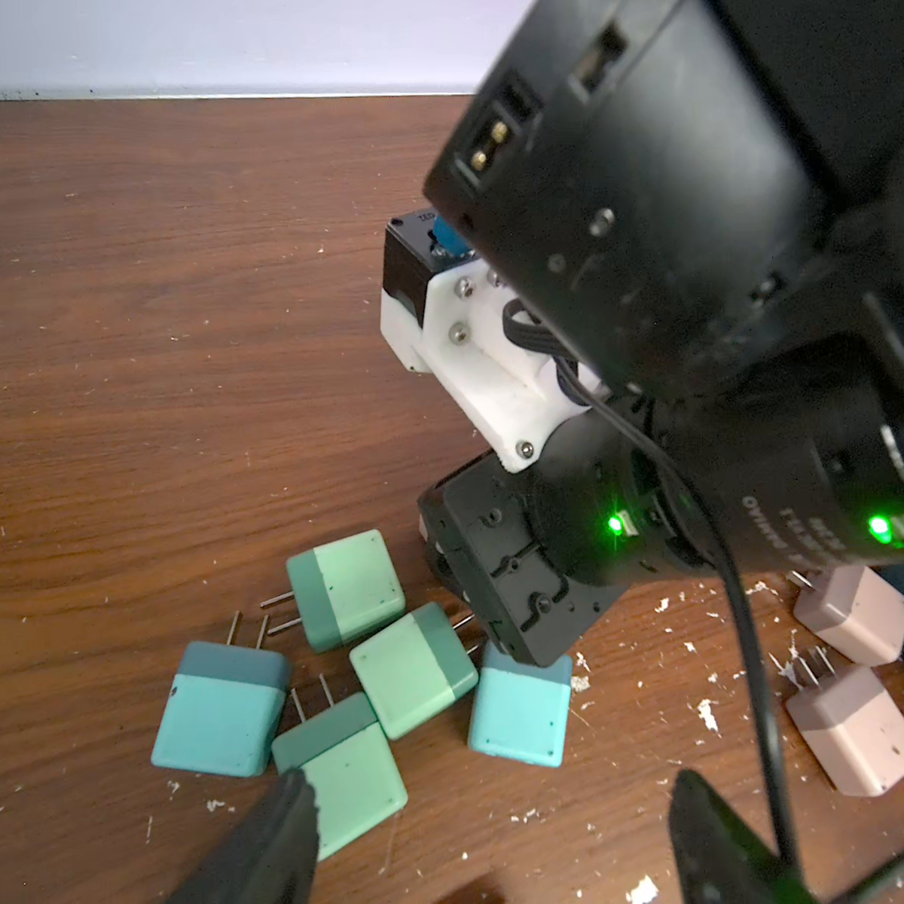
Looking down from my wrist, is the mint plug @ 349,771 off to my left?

Yep

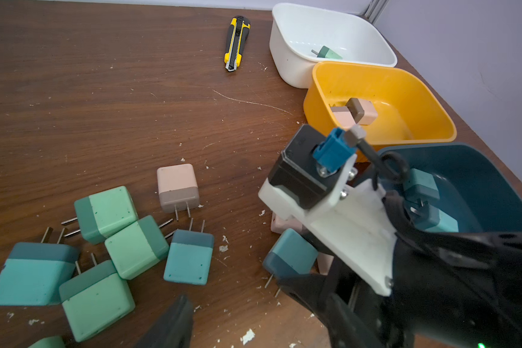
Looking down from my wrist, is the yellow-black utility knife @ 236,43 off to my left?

Yep

